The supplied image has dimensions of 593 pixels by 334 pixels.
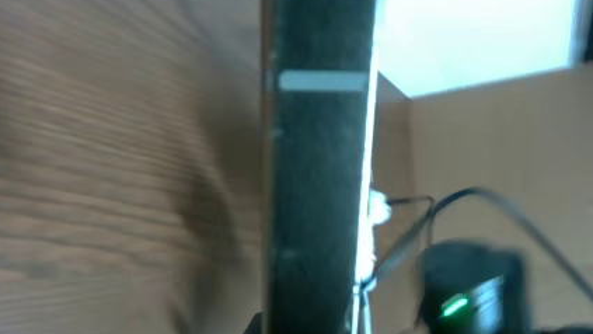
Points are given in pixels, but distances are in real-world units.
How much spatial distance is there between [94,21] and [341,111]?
0.341 m

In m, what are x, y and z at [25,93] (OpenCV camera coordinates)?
(-0.170, -0.046, 0.289)

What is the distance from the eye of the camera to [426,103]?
1.104m

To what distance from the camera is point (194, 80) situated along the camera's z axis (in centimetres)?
43.0

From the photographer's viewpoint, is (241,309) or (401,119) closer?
(241,309)

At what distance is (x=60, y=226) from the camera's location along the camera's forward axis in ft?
0.980

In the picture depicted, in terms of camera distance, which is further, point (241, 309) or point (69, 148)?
point (241, 309)

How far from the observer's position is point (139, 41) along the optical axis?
0.376 metres

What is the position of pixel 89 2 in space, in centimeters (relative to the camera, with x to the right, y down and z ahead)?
(-15.2, -12.1, 33.8)

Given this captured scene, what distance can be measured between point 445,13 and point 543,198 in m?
0.477

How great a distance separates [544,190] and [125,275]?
89.5 centimetres

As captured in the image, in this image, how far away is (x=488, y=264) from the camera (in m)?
0.282

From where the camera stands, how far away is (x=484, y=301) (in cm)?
26.5

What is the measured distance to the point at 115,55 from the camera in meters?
0.354

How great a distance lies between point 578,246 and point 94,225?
93.3 cm

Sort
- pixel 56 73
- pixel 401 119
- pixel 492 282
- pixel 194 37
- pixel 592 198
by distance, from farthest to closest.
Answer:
pixel 401 119 → pixel 592 198 → pixel 194 37 → pixel 56 73 → pixel 492 282

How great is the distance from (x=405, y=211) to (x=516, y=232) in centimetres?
24.1

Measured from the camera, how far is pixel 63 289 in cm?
29.5

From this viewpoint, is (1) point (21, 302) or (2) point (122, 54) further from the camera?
(2) point (122, 54)

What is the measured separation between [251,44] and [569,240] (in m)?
0.782

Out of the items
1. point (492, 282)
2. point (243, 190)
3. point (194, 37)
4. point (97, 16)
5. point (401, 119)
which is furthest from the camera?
point (401, 119)

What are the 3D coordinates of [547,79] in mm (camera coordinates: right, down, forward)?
(539, -188, 966)

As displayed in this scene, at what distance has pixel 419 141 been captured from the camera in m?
1.106
